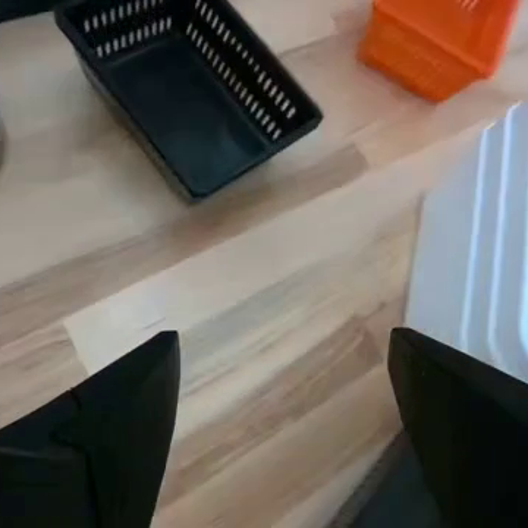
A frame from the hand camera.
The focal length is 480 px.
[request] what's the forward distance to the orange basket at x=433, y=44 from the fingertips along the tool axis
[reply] approximately 33.0cm
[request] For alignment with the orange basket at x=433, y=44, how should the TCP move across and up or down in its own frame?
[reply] 14.6cm right, 9.6cm up
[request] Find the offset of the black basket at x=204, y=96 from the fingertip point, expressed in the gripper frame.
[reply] 4.0cm left, 5.6cm up, 30.1cm forward
